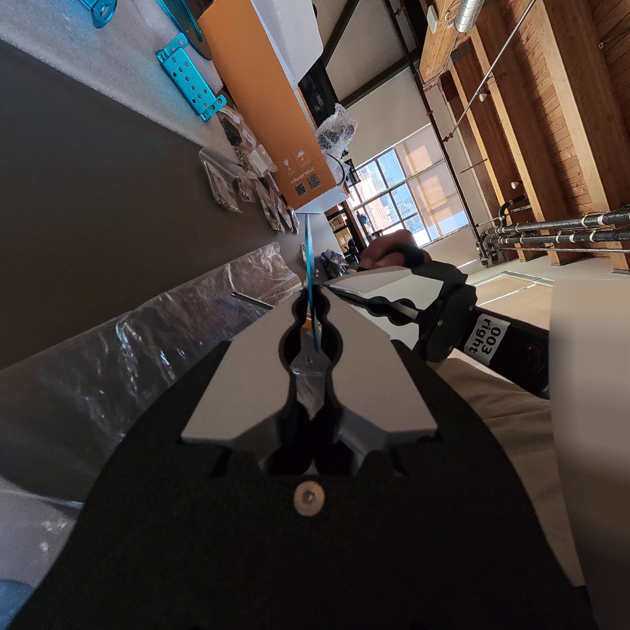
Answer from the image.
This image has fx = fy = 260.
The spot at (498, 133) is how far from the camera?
458 cm
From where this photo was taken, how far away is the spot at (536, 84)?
347 cm
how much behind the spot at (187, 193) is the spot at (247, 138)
15 cm
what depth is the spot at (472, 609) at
4 cm
